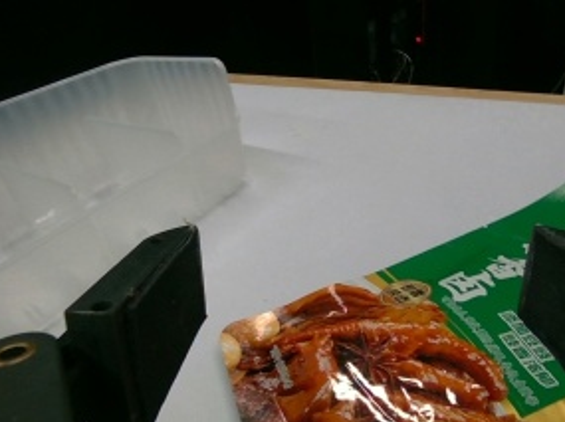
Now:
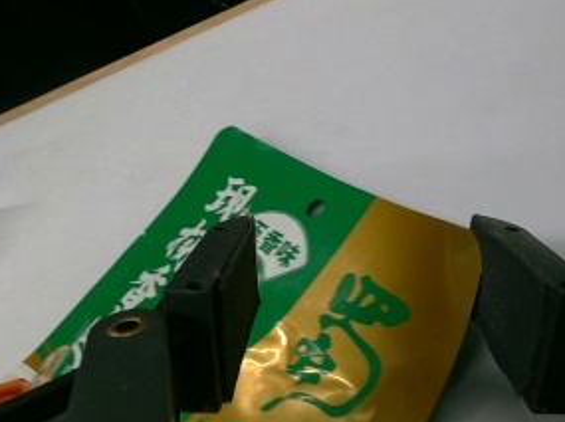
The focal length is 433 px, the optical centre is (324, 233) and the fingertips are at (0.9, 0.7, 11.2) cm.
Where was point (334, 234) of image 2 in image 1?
out of view
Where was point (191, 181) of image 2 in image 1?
[535, 205]
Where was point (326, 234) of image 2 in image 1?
out of view
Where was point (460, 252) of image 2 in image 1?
out of view
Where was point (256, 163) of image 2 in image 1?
out of view
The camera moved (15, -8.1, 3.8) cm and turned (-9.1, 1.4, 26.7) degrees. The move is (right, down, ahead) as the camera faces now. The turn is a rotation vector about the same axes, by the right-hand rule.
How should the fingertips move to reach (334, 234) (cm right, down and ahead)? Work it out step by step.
Match in image 1: out of view, so can't triangulate
Depth ~ 14.3 cm
Right of the camera = (x - centre x) * depth / focal length = (334 - 324) * 14.3 / 433 = 0.3 cm
Down from the camera = (y - centre y) * depth / focal length = (234 - 233) * 14.3 / 433 = 0.0 cm
Offset = (right, down, depth) - fingertips = (0.3, 0.0, 14.3) - (0.9, 0.7, 11.2) = (-0.6, -0.7, 3.1) cm
Between the fingers? no
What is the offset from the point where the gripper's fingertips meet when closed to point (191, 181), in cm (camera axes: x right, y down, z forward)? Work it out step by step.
Match in image 1: (535, 205)
Lens distortion: small
With the camera's turn undone = (535, 205) rotated by (9.1, -1.4, -26.7) degrees = (479, 44)
Disparity in x = 479 - 191 = 288 px
Pixels from centre = 479 - 324 = 155 px
Depth = (focal length * move right - pixels from centre * move ahead) / disparity = (433 * 15 - 155 * 3.8) / 288 = (6495 - 589) / 288 = 5906 / 288 = 20.5 cm
Right of the camera = (x - centre x) * depth / focal length = (191 - 324) * 20.5 / 433 = -6.3 cm
Down from the camera = (y - centre y) * depth / focal length = (181 - 233) * 20.5 / 433 = -2.5 cm
Offset = (right, down, depth) - fingertips = (-6.3, -2.5, 20.5) - (0.9, 0.7, 11.2) = (-7.2, -3.2, 9.3) cm
Between the fingers? no
